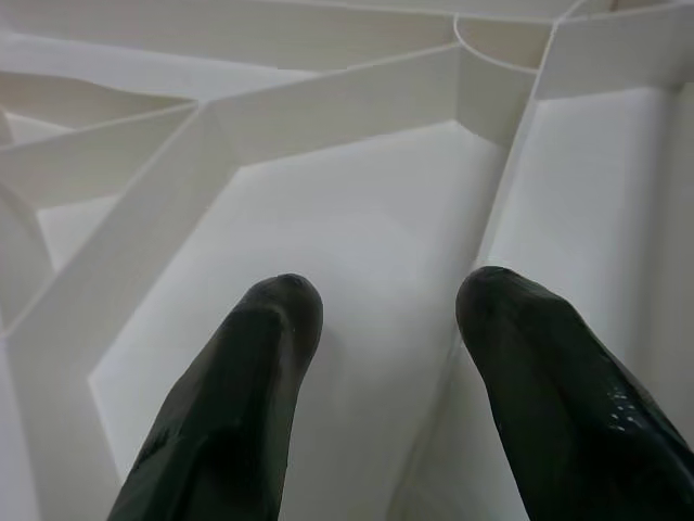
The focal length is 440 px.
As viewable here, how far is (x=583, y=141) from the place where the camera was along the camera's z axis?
161 millimetres

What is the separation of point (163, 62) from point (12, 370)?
0.174 meters

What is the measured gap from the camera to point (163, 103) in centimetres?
19.1

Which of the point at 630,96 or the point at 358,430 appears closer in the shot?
the point at 358,430

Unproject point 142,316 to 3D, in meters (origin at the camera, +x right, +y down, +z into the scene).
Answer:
(-0.071, 0.020, 0.150)

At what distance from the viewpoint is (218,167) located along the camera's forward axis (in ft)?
0.590

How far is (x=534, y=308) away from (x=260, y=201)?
126 mm

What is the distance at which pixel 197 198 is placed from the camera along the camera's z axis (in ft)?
0.563

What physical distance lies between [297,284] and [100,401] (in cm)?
8.1

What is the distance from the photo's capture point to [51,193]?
19.1 cm

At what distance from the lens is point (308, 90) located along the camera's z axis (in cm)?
17.3

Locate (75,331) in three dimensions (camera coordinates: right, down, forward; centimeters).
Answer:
(-8.4, 2.2, 13.4)

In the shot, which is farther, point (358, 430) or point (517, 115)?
point (517, 115)

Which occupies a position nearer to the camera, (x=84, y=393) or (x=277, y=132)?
(x=84, y=393)

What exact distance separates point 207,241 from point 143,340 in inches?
1.67

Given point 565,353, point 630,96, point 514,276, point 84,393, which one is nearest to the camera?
point 565,353

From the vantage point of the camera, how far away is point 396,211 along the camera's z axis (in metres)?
0.158

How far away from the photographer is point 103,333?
0.458ft

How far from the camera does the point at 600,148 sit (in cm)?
15.8

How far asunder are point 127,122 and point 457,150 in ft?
0.424

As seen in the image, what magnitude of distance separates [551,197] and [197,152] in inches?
5.11

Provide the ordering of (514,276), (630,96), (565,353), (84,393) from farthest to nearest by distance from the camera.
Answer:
(630,96), (84,393), (514,276), (565,353)

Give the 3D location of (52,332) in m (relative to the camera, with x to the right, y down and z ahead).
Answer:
(-0.089, 0.022, 0.130)
